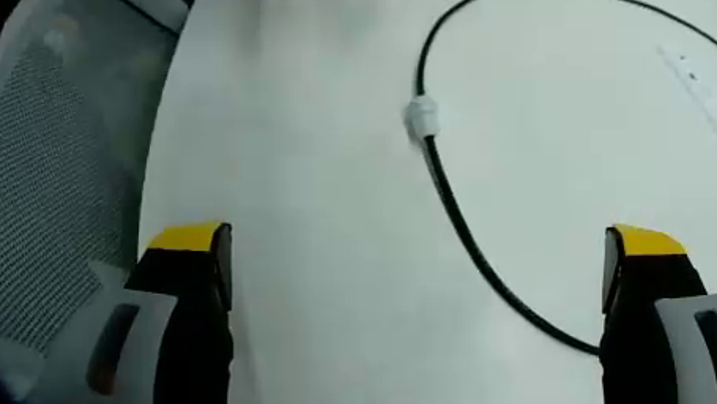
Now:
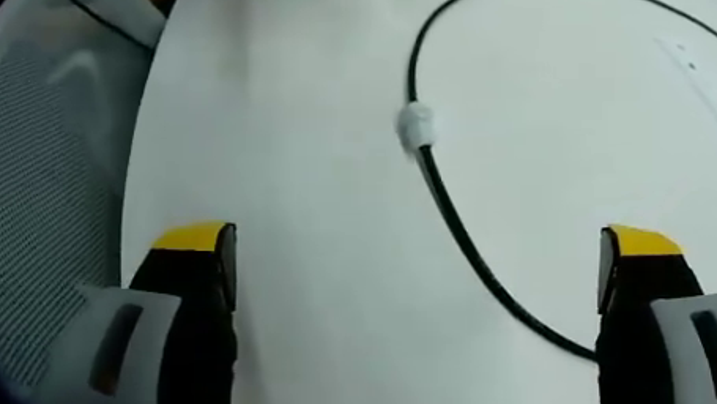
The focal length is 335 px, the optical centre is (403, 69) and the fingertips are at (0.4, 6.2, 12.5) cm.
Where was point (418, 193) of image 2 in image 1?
[421, 183]
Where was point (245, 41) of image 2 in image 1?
[260, 39]
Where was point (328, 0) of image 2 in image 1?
out of view
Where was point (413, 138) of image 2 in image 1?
[418, 129]
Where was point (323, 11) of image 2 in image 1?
[338, 8]
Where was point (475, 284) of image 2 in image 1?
[473, 276]
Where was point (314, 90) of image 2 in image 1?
[328, 83]
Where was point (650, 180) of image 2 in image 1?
[642, 183]
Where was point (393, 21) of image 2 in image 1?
[404, 18]
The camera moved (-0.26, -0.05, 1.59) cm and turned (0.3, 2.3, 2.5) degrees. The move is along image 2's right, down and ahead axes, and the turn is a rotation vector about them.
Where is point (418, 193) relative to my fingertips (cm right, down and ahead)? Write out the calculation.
Match in image 1: (421, 183)
Lens distortion: small
Corrected for the turn = (421, 183) rotated by (-0.3, -2.3, -2.5) degrees = (413, 184)
Parallax in y = 184 - 193 = -9 px, too small to triangulate
Depth ≈ 20.4 cm
Right of the camera ≈ 0.9 cm
Down from the camera ≈ 7.9 cm
Offset = (right, down, depth) - fingertips = (0.9, 7.9, 20.4) - (0.4, 6.2, 12.5) = (0.5, 1.7, 7.9) cm
Between the fingers? no
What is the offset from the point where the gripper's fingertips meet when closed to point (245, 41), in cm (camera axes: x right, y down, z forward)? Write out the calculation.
Match in image 1: (260, 39)
Lens distortion: small
Corrected for the turn = (260, 39) rotated by (-0.3, -2.3, -2.5) degrees = (243, 47)
Parallax in y = 47 - 41 = 6 px, too small to triangulate
Depth ≈ 29.2 cm
Right of the camera ≈ -15.1 cm
Down from the camera ≈ -2.6 cm
Offset = (right, down, depth) - fingertips = (-15.1, -2.6, 29.2) - (0.4, 6.2, 12.5) = (-15.5, -8.8, 16.7) cm
Between the fingers? no
